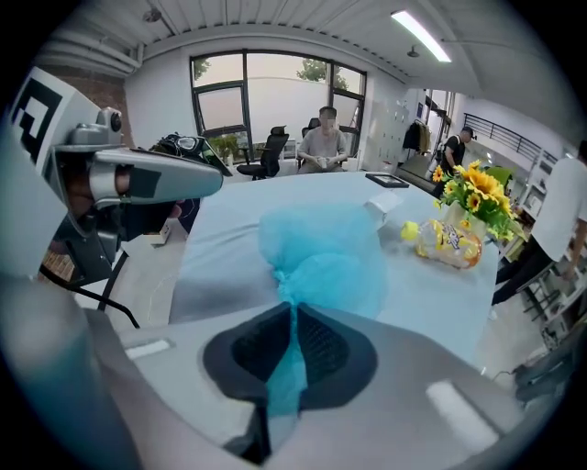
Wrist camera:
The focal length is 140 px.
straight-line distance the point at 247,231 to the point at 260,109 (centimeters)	297.3
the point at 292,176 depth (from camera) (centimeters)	47.3
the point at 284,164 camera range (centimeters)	258.0
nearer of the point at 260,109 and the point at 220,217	point at 220,217
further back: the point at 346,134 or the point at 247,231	point at 346,134
